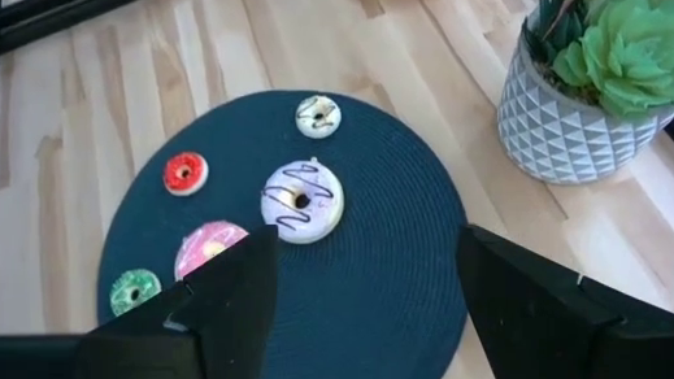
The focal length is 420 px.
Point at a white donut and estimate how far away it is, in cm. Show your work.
Pixel: (317, 112)
Edge pixels: (301, 132), (333, 100)
Span in the image = sqrt((333 - 301)^2 + (132 - 100)^2) = 45 px
True span ≈ 5.0 cm
Distance from the camera = focal length * true span / span in the image = 420 * 5.0 / 45 = 46.7 cm
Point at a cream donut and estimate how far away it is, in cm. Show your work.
Pixel: (303, 196)
Edge pixels: (274, 173), (331, 230)
Span in the image = sqrt((331 - 274)^2 + (230 - 173)^2) = 81 px
True span ≈ 8.2 cm
Distance from the camera = focal length * true span / span in the image = 420 * 8.2 / 81 = 42.5 cm
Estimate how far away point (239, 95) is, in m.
0.51
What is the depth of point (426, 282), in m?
0.38
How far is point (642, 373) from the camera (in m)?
0.05
